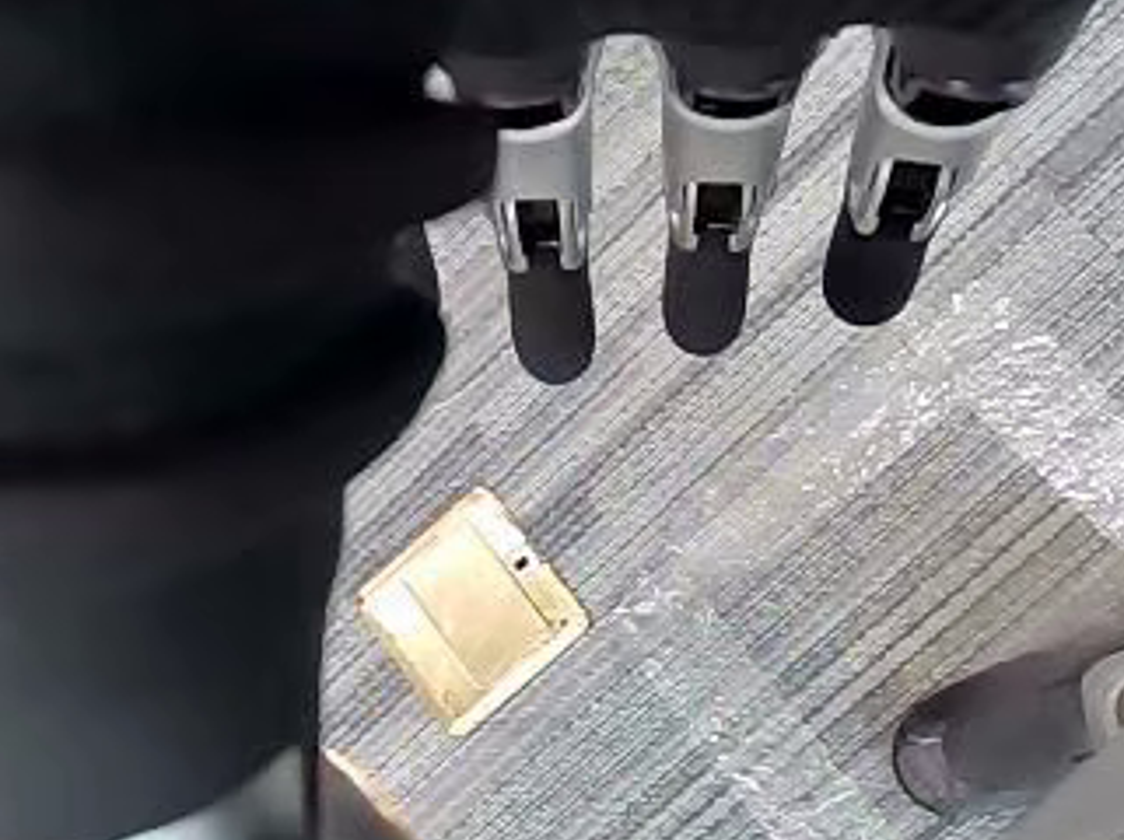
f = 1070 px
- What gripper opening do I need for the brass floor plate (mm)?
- 104 mm.
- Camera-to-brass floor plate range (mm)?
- 611 mm.
